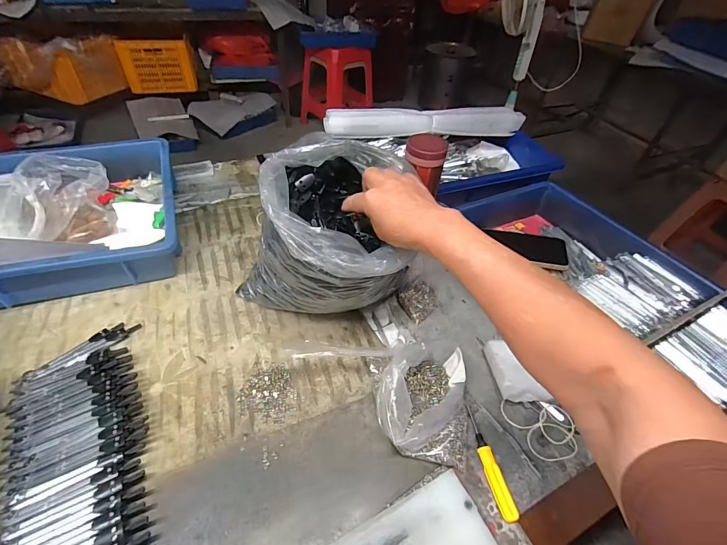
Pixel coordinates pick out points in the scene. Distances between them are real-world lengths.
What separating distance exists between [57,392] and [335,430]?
307 mm

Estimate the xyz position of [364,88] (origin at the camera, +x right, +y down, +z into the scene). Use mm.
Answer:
(8, -1019, 1996)

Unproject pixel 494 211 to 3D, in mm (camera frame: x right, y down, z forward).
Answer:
(245, -115, 676)

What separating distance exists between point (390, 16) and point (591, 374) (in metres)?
2.351

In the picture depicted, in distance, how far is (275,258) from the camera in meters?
0.411

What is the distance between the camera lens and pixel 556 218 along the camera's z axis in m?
0.687

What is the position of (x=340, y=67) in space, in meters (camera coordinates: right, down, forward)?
(-0.114, -1.034, 1.822)

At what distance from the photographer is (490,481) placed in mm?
374

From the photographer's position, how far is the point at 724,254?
132.7cm

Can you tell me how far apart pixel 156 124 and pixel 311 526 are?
1.945 meters

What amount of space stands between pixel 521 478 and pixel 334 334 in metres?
0.273

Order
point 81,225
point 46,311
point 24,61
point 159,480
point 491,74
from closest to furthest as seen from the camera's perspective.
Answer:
point 159,480
point 46,311
point 81,225
point 24,61
point 491,74

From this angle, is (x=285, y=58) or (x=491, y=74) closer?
(x=285, y=58)

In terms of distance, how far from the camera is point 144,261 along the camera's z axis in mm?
519

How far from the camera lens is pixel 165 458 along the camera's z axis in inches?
14.70

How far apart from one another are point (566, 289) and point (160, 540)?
0.407 metres

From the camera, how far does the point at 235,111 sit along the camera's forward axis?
1.975 metres

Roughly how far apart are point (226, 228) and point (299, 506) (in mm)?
448

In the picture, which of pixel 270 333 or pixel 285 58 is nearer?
pixel 270 333

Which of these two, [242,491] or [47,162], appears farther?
[47,162]

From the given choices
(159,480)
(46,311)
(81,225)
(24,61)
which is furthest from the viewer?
(24,61)

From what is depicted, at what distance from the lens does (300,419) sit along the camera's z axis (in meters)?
0.417

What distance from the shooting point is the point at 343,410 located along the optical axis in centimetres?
42.7
